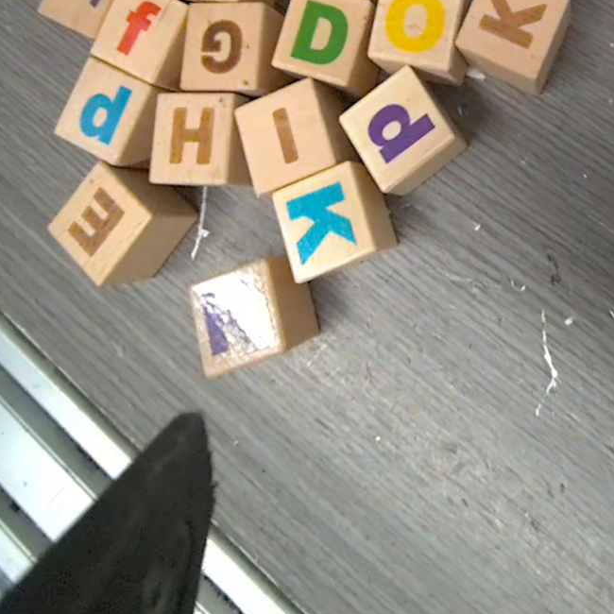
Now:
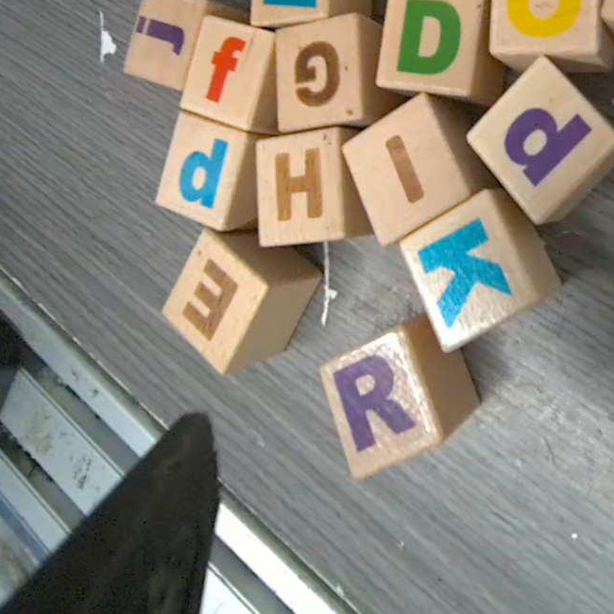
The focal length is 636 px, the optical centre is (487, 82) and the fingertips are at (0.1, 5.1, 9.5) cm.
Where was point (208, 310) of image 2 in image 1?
[93, 231]
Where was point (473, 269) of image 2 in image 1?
[329, 221]
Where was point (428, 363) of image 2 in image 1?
[281, 291]
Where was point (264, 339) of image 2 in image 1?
[139, 262]
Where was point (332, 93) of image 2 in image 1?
[233, 65]
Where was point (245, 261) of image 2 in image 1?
[133, 193]
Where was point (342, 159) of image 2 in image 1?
[233, 120]
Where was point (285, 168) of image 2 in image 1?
[182, 120]
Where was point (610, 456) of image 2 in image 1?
[414, 379]
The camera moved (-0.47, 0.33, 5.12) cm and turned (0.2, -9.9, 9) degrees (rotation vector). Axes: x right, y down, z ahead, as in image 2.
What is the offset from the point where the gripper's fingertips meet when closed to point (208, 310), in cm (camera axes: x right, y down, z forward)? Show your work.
Same point in image 1: (93, 231)
Lens distortion: small
With the camera's turn undone = (93, 231) rotated by (-0.2, 9.9, -9) degrees = (256, 268)
Disparity in x = 256 - 208 = 48 px
Pixels from centre = 256 - 487 = -231 px
Depth = (focal length * move right - pixels from centre * move ahead) / disparity = (636 * (-0.47) - (-231) * 5.12) / 48 = (-298.92 - (-1182.72)) / 48 = 883.8 / 48 = 18.4 cm
Right of the camera: about -8.1 cm
Down from the camera: about 6.1 cm
Offset = (right, down, depth) - fingertips = (-8.1, 6.1, 18.4) - (0.1, 5.1, 9.5) = (-8.2, 1.0, 8.9) cm
If I closed now, would that point be between the fingertips? no
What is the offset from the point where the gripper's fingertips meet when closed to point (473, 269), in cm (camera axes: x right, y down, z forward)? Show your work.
Same point in image 1: (329, 221)
Lens distortion: small
With the camera's turn undone = (329, 221) rotated by (-0.2, 9.9, -9) degrees = (464, 234)
Disparity in y = 234 - 269 = -35 px
Pixels from centre = 234 - 82 = 152 px
Depth = (focal length * move down - pixels from centre * move ahead) / disparity = (636 * 0.33 - 152 * 5.12) / (-35) = (209.88 - 778.24) / (-35) = -568.36 / (-35) = 16.2 cm
Right of the camera: about -0.3 cm
Down from the camera: about 4.4 cm
Offset = (right, down, depth) - fingertips = (-0.3, 4.4, 16.2) - (0.1, 5.1, 9.5) = (-0.4, -0.7, 6.7) cm
If I closed now, would that point be between the fingertips? no
